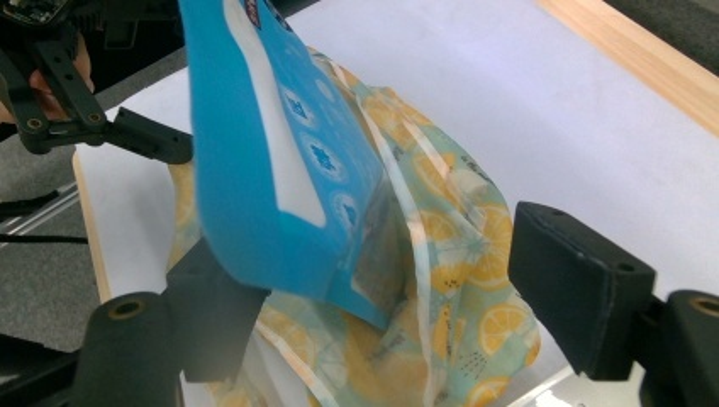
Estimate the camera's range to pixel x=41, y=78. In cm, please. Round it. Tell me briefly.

The camera sees pixel x=41, y=78 at a depth of 17 cm.

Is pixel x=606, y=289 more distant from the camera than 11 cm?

No

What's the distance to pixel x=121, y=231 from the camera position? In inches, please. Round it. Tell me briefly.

The distance between the lens and pixel x=121, y=231 is 14 in.

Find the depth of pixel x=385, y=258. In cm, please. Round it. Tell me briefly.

Pixel x=385, y=258 has a depth from the camera of 21 cm.

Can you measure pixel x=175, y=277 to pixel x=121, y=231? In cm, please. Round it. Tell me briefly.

The real-world distance between pixel x=175, y=277 and pixel x=121, y=231 is approximately 34 cm.

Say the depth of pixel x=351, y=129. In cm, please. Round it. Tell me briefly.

In camera coordinates, pixel x=351, y=129 has a depth of 16 cm.

